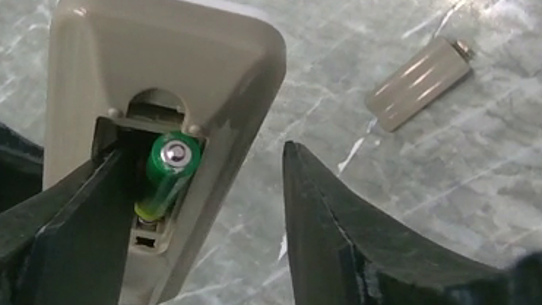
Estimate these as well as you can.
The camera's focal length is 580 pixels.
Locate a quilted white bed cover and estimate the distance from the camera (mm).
I can't find the quilted white bed cover in this picture.
